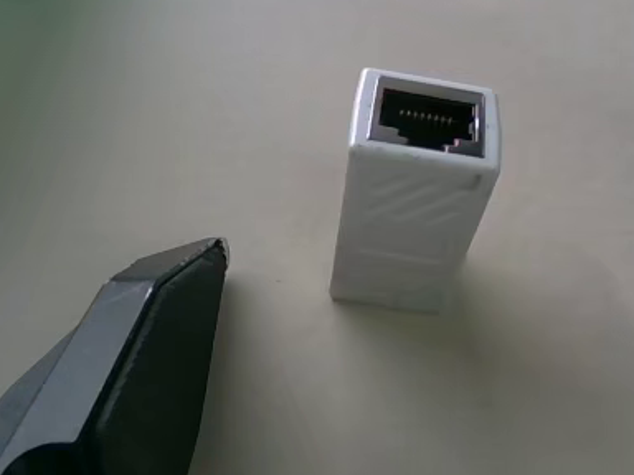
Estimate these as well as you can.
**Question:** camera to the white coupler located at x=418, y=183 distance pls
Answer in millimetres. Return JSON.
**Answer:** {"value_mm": 87}

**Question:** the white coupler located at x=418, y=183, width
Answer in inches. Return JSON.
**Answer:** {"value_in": 0.8}

